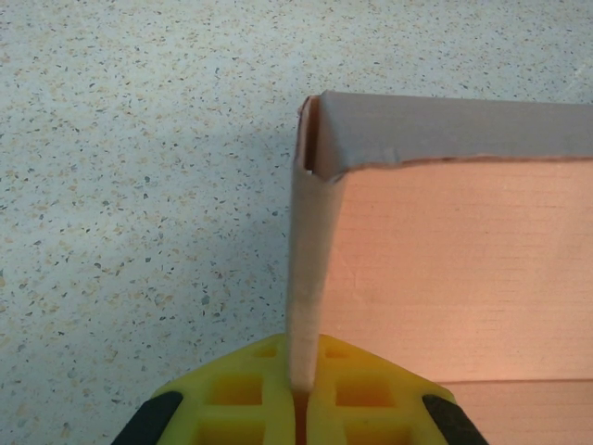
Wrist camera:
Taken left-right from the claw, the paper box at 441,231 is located 0.038 m to the right.
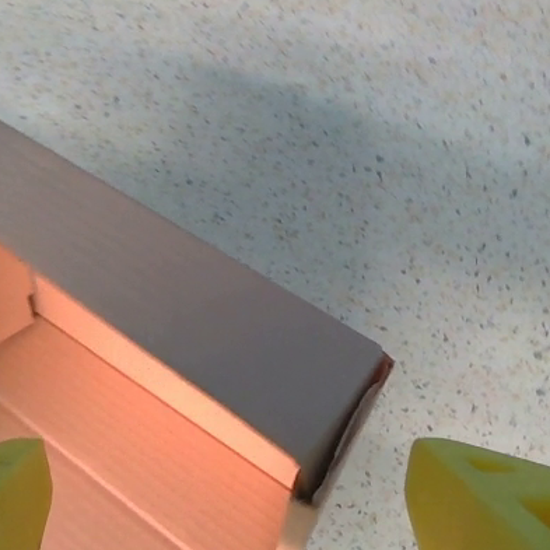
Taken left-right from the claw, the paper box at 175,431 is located 0.019 m to the left.
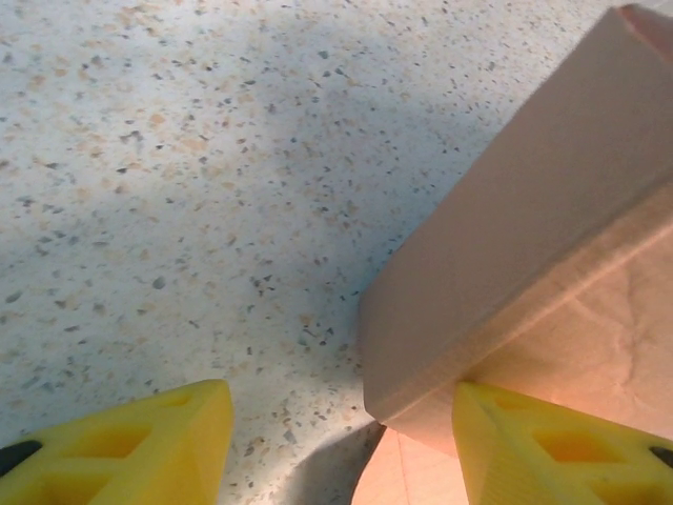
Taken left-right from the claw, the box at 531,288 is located 0.032 m to the right.
